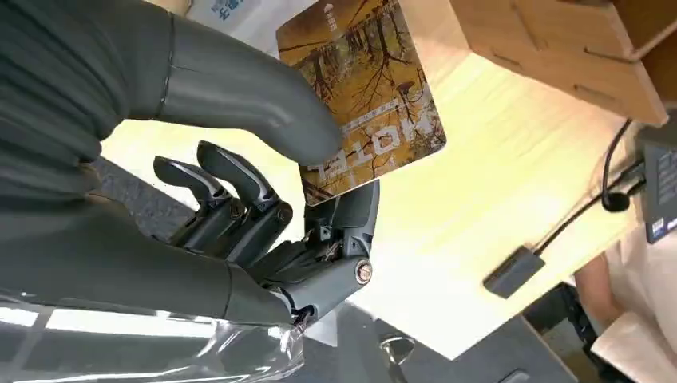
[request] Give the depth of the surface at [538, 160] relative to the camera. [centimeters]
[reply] About 33.6 cm.
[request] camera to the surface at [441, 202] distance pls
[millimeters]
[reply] About 324 mm.
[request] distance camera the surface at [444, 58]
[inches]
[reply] About 9.5 in.
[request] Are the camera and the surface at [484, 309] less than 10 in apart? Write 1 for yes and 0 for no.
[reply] 0
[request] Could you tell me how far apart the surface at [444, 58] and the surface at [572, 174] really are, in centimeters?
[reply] About 22.9 cm.
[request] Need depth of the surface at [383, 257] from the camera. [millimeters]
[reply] About 341 mm.
